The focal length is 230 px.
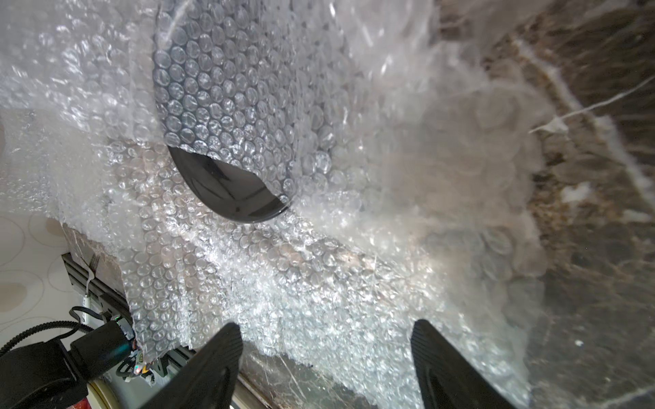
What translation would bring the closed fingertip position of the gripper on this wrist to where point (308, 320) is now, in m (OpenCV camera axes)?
(-0.015, 0.036, 0.086)

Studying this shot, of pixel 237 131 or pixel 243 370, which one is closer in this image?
pixel 237 131

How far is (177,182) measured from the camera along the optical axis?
0.223 meters

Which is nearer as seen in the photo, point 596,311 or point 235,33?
point 596,311

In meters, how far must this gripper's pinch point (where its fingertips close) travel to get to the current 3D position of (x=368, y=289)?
0.058

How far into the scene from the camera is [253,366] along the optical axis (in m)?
0.238

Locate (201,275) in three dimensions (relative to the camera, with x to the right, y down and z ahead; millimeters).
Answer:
(-133, 72, 244)

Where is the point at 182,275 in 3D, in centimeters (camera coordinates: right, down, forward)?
(-16.7, 7.8, 26.5)

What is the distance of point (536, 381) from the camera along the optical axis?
11.3cm

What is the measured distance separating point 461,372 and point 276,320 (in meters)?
0.166

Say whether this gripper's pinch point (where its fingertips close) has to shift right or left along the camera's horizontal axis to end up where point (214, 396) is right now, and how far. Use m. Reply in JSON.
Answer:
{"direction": "left", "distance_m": 0.039}

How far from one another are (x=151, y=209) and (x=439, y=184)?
295 millimetres

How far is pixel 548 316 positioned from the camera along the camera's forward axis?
10.4 centimetres

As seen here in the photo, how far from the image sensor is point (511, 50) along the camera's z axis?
8.9 cm

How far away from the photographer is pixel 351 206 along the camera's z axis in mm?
139

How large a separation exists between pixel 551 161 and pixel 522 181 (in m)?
0.011

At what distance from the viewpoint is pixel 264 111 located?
0.451ft

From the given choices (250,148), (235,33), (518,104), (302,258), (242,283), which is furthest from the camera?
(242,283)

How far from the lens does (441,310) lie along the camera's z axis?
0.418ft

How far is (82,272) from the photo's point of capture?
1.566ft

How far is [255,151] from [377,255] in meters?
0.098

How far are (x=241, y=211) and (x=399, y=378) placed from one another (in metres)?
0.150

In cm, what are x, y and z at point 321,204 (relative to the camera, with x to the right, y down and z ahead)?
(-0.3, 0.1, 14.8)

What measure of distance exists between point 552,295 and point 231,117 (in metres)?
0.184

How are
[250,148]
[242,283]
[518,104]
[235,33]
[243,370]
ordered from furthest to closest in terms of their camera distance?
[243,370]
[242,283]
[250,148]
[235,33]
[518,104]

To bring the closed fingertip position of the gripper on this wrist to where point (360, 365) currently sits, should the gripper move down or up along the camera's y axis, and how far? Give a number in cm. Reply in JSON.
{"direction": "down", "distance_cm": 5.9}
